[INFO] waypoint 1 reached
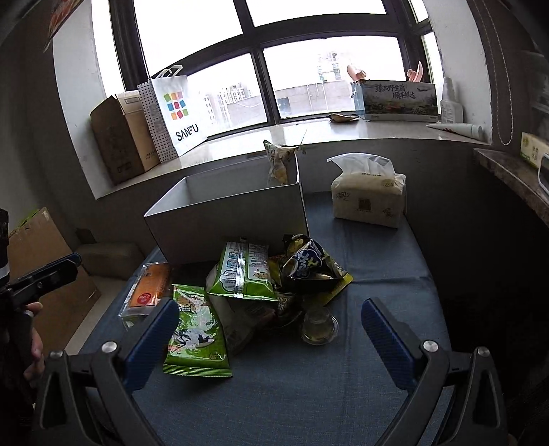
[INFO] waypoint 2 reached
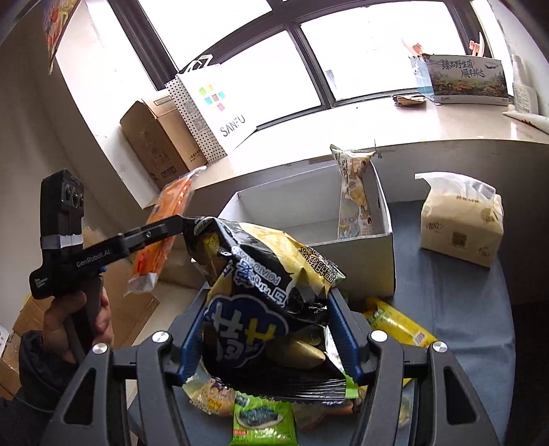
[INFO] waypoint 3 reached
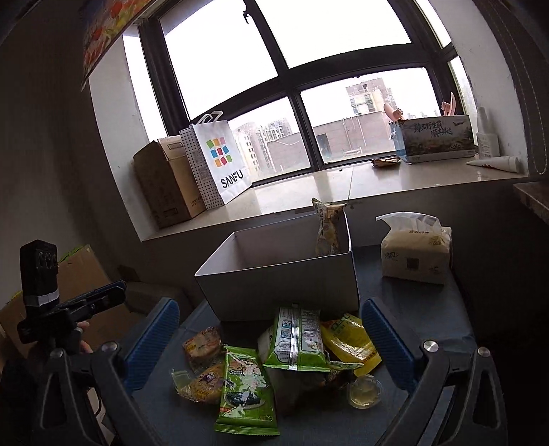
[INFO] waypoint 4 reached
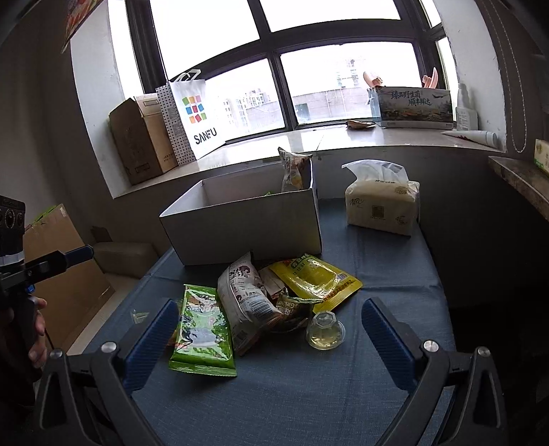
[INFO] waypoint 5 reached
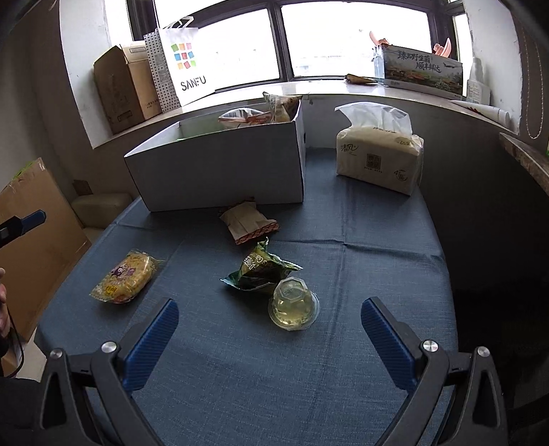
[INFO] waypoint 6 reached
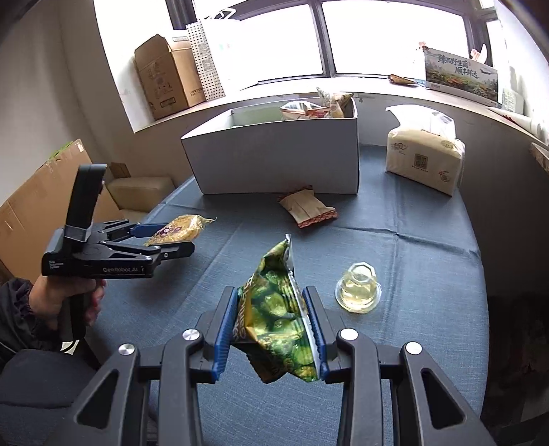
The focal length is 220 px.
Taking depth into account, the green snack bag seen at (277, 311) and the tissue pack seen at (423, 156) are thirty-four centimetres apart.
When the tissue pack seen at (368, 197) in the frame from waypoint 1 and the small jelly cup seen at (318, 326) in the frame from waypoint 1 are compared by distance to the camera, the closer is the small jelly cup.
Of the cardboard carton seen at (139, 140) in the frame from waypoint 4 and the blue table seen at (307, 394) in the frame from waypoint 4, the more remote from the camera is the cardboard carton.
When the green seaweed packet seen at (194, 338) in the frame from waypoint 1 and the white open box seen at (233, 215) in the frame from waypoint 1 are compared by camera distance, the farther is the white open box.
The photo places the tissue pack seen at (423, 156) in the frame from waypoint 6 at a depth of twenty-eight centimetres.
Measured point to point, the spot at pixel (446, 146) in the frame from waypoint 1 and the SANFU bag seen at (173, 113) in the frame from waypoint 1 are one hundred three centimetres apart.
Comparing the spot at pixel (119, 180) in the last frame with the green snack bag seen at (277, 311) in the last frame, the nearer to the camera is the green snack bag seen at (277, 311) in the last frame.
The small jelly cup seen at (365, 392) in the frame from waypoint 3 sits eighteen centimetres from the camera.
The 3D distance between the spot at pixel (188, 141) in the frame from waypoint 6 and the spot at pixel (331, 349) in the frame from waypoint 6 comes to thirty-seven centimetres.
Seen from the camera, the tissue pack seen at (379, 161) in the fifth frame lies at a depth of thirty centimetres.
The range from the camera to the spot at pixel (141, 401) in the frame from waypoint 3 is twenty-four centimetres.
